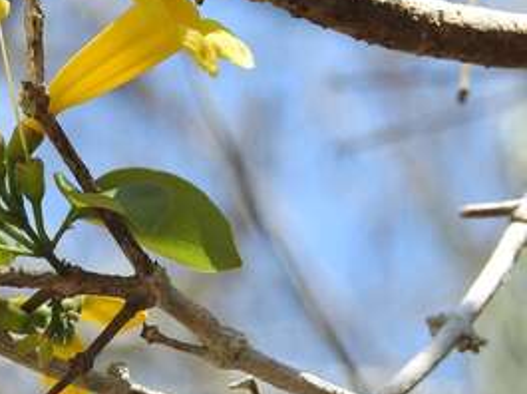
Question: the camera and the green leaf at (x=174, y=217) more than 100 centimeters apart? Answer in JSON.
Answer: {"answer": false}

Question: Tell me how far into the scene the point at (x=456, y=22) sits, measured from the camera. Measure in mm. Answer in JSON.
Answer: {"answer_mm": 554}

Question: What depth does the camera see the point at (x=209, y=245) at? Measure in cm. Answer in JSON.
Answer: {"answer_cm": 48.8}

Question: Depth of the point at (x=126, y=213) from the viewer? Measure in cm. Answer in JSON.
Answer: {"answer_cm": 48.3}

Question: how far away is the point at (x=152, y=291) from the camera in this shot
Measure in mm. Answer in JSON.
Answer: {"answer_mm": 480}

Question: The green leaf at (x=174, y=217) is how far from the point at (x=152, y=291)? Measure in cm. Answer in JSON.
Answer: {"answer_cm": 1.7}

